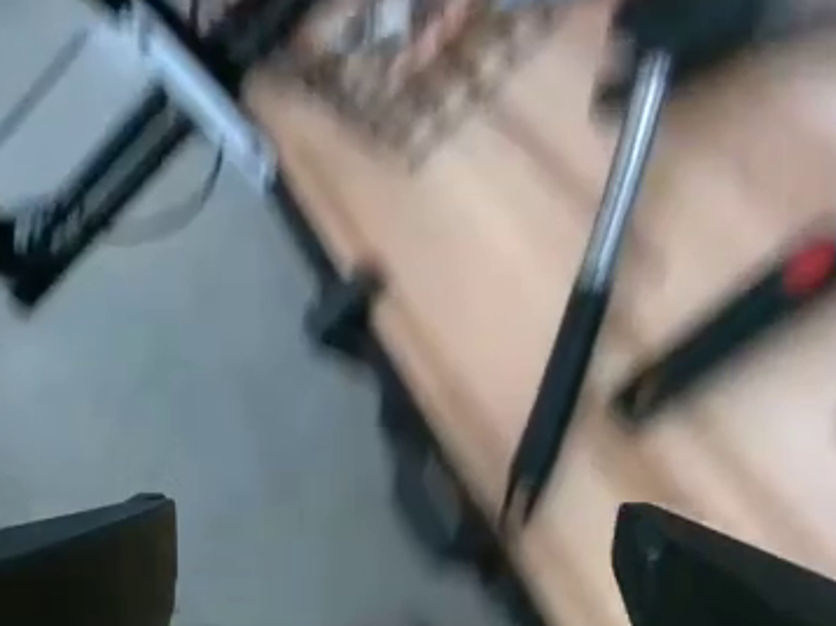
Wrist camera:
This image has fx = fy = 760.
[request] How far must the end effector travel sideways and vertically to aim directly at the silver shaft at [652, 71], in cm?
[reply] Right 15 centimeters / up 8 centimeters.
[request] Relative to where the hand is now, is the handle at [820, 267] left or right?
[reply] Right.
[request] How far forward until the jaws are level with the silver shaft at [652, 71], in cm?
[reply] 31 centimeters.
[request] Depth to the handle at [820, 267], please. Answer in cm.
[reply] 31 centimeters.
